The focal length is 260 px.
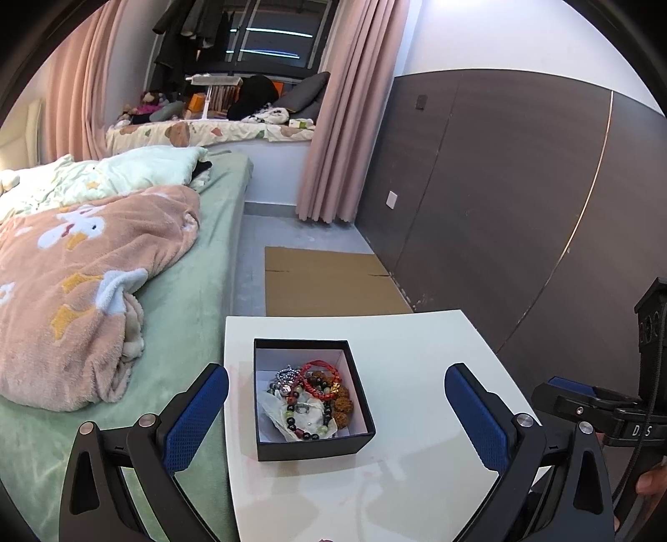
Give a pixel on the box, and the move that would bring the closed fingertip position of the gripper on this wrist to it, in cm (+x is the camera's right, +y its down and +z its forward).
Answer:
[310, 445], offset (-2.1, 9.8, 5.8)

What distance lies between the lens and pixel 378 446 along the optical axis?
9.66 inches

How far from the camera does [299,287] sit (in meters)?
1.19

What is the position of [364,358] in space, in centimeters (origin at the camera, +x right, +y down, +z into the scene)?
(4.1, 9.7, 35.0)

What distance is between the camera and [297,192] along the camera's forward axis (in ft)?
5.64

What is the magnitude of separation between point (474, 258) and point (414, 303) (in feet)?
1.37

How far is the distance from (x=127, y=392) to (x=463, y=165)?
47.10 inches

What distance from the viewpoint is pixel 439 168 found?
1.02 meters

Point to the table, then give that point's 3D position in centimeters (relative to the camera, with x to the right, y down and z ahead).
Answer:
(417, 350), at (12.9, 9.5, 38.3)

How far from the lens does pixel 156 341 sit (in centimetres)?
27.7

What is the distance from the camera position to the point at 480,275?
830 mm

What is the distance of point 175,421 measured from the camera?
0.06 metres

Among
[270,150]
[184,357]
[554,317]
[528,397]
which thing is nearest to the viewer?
[184,357]

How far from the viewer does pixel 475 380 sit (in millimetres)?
89

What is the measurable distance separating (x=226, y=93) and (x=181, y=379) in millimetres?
2405

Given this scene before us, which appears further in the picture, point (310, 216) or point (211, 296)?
point (310, 216)

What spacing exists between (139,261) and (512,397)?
0.65 meters

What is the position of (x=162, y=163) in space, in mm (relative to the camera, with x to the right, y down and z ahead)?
(-555, -406, 609)

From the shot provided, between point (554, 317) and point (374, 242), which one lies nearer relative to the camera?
point (554, 317)
